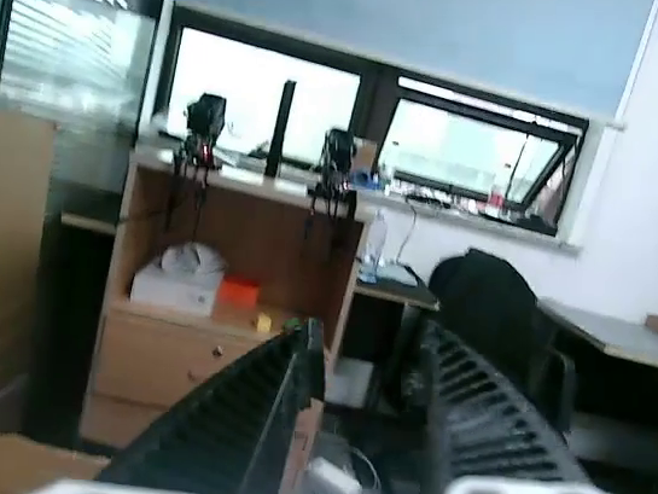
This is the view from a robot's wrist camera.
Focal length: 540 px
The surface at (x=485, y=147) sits 2.2 m from the camera.
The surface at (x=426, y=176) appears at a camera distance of 2.2 m.
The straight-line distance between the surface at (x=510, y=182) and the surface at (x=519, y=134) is 0.2 m.
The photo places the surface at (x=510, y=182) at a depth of 2.2 m.
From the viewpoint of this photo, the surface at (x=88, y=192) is 1.7 m away.
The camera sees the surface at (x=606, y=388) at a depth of 2.1 m.
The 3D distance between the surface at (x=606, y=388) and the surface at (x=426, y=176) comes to 1.1 m.
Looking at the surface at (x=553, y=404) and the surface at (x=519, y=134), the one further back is the surface at (x=519, y=134).
